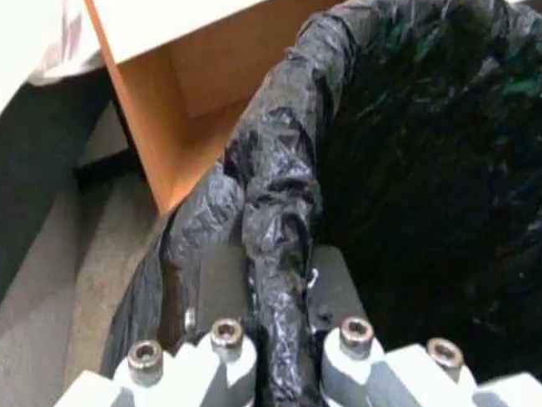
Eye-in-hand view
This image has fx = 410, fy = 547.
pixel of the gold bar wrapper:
no gold bar wrapper in view
